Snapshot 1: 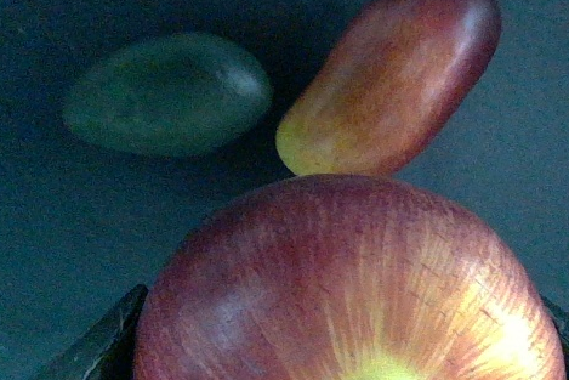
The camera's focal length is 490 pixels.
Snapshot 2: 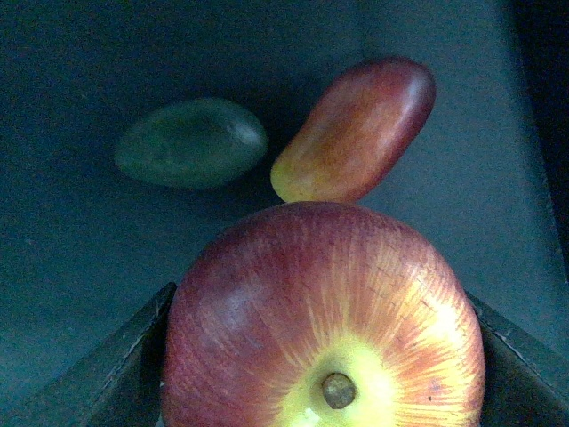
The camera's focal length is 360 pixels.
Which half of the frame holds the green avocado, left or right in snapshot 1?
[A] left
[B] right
A
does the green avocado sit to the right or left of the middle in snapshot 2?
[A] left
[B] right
A
